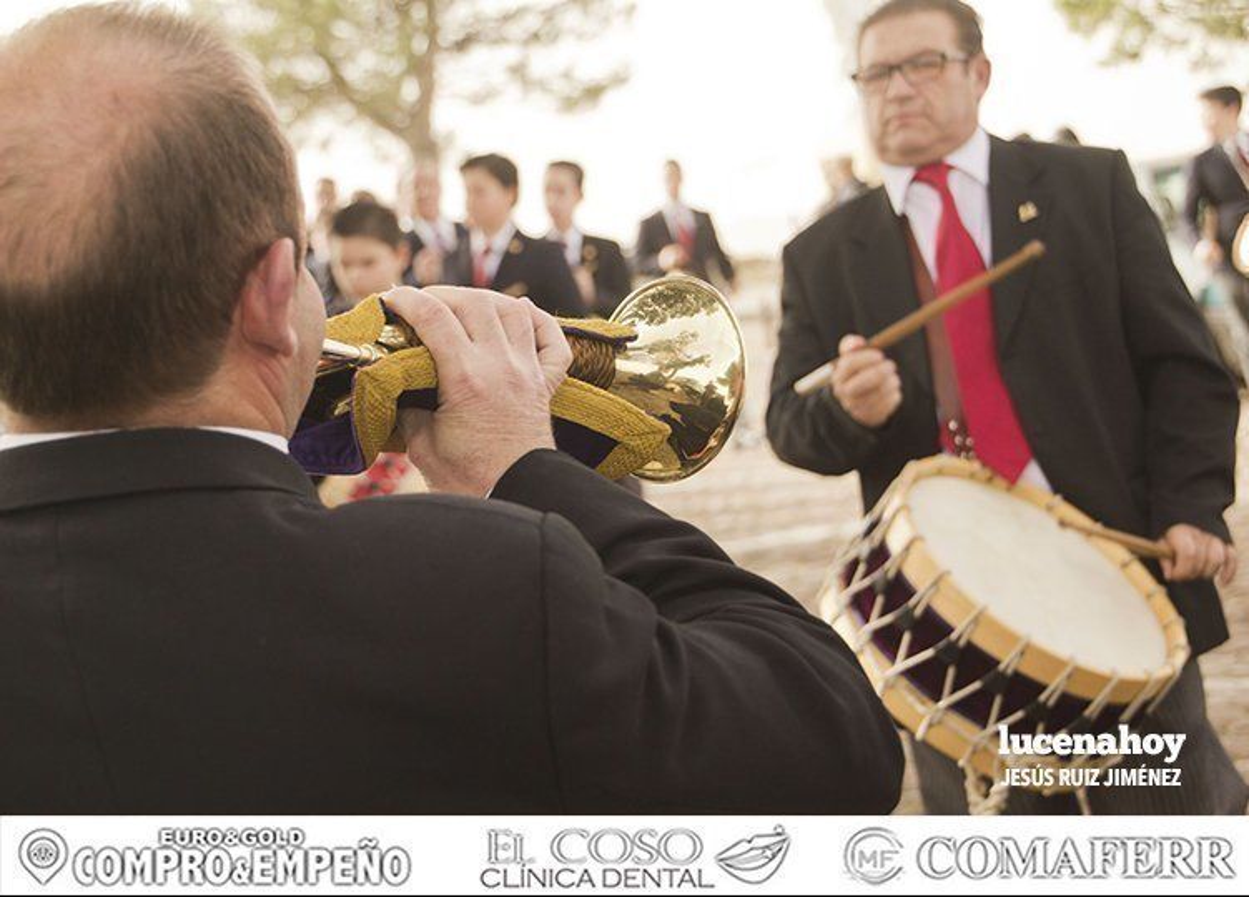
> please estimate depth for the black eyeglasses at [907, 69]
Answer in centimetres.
259.7 centimetres, roughly.
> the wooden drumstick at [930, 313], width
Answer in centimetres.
That'd be about 1.4 centimetres.
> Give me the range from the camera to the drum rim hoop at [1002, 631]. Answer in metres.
Around 2.297 metres.
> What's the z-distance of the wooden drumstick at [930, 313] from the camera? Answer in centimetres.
It's about 250.8 centimetres away.
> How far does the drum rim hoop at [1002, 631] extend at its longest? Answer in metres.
I'd guess 0.363 metres.
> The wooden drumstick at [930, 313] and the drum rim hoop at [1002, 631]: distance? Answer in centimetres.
About 41.3 centimetres, straight-line.
